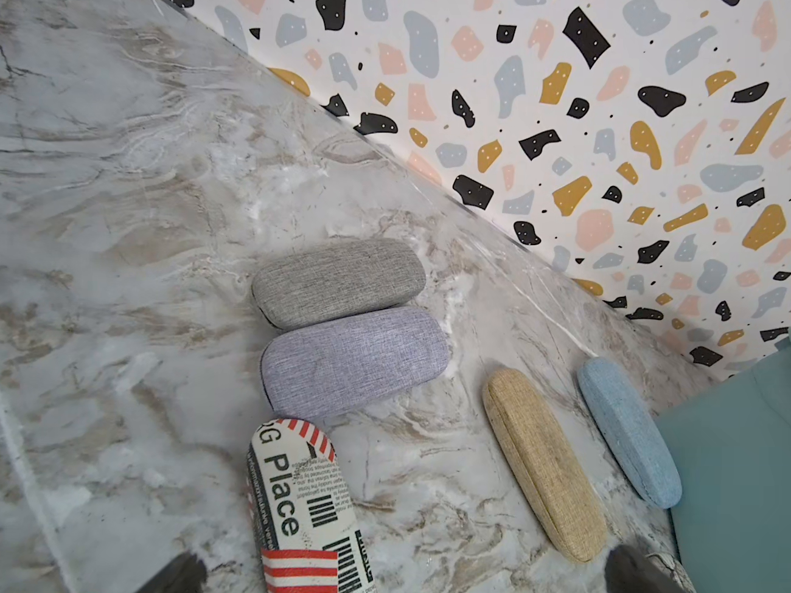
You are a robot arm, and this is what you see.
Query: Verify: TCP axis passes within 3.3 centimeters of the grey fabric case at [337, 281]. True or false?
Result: false
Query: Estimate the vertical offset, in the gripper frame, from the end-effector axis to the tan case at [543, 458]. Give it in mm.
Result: down: 149 millimeters
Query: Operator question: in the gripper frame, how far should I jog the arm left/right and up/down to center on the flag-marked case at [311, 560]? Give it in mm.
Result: left: 48 millimeters and down: 107 millimeters
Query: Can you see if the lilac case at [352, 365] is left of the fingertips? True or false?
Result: true
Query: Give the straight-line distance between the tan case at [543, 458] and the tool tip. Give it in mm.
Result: 275 millimeters
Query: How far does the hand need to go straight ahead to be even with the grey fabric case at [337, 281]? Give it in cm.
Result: 23.5 centimeters
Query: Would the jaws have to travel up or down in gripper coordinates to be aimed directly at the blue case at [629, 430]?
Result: down
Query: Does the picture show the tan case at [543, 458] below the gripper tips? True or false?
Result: false
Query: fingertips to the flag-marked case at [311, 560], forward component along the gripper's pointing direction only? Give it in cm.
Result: 8.2 centimeters
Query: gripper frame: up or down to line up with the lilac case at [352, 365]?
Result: down
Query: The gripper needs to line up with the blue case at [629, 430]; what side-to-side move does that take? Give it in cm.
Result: right: 23.7 centimeters
